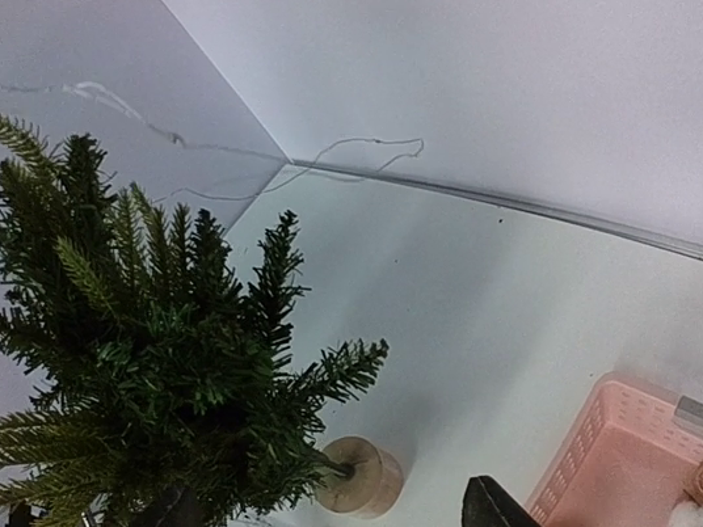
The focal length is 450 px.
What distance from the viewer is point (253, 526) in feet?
1.413

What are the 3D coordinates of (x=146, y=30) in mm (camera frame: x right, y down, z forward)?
(-333, -386, 623)

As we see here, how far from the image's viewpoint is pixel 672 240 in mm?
409

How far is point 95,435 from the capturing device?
0.552 feet

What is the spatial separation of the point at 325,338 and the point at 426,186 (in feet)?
0.855

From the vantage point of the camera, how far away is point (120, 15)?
22.96 inches

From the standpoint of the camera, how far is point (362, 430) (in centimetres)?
45.2

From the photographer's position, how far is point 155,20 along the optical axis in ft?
2.058

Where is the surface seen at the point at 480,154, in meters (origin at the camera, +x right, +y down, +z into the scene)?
(0.160, -0.135, 0.532)

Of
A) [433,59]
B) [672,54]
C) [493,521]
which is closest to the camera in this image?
[493,521]

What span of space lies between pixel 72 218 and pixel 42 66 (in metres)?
0.547

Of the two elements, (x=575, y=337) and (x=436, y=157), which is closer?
(x=575, y=337)

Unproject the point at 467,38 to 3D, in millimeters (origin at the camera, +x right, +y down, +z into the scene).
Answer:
(114, -219, 394)

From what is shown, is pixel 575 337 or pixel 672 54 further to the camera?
pixel 575 337

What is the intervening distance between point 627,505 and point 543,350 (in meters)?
0.171

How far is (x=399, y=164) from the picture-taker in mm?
664

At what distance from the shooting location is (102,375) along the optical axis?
19.0 cm

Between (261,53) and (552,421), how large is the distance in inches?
24.08

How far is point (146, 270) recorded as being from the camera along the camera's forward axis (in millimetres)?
207

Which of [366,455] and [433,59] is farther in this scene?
[433,59]

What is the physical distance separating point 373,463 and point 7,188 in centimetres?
34.9

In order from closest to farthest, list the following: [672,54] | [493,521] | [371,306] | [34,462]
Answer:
[493,521]
[34,462]
[672,54]
[371,306]

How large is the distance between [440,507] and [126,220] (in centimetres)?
35.0
